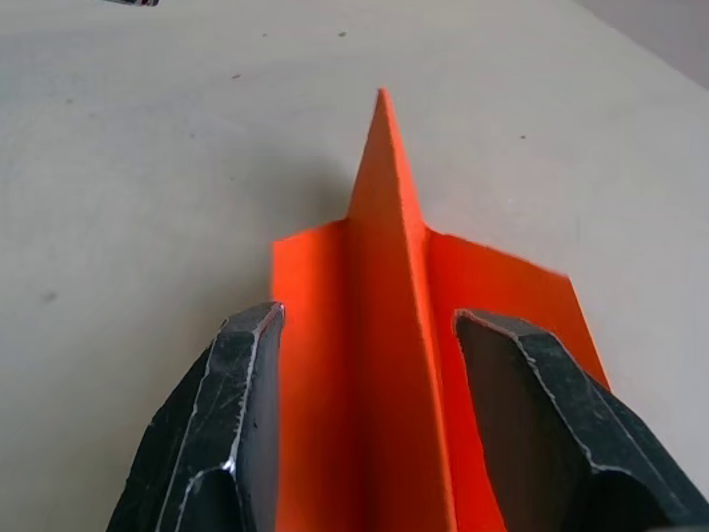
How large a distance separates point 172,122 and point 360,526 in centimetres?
16.8

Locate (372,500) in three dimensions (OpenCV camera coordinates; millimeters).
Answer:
(4, 48, 108)

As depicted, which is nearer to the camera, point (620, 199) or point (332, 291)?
point (332, 291)

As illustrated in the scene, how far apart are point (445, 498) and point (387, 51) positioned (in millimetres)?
213

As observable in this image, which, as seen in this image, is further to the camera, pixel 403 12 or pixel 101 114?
pixel 403 12

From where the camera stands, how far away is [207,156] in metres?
0.194

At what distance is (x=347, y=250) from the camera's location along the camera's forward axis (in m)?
0.154

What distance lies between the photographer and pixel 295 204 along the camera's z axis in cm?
17.9

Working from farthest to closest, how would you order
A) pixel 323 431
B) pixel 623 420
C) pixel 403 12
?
pixel 403 12 > pixel 323 431 > pixel 623 420

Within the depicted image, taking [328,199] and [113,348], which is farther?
[328,199]

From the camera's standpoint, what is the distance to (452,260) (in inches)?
5.68

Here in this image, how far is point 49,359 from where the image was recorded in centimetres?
13.7

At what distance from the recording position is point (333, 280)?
0.146 meters

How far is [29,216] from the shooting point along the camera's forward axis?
17.1 cm

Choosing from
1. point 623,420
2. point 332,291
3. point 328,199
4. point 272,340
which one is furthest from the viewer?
point 328,199

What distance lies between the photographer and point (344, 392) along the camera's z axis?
125 mm

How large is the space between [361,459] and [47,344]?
92mm

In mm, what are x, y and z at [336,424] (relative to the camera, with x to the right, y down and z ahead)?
(-4, 36, 119)

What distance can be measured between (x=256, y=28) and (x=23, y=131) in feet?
0.395

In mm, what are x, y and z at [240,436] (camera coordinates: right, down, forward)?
(-14, 21, 63)

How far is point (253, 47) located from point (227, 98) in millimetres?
44

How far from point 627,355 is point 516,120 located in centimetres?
11.0

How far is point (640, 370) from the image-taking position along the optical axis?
0.142 meters
